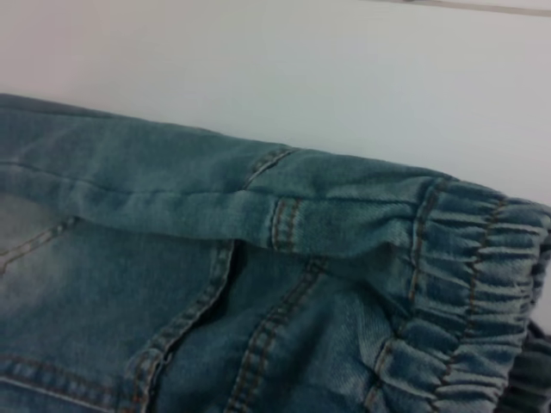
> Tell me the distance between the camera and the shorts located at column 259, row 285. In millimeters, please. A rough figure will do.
About 257 mm.
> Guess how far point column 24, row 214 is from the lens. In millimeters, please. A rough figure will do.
About 328 mm.
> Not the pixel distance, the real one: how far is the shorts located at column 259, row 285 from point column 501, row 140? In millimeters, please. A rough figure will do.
About 139 mm.
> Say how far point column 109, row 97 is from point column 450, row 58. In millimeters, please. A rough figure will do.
About 225 mm.
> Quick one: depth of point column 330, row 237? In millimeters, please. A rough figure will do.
About 227 mm.
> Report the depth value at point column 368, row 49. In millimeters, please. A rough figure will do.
About 313 mm.
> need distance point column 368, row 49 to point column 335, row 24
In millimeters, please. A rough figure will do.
About 33 mm.
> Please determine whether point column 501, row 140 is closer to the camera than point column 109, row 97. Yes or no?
Yes.
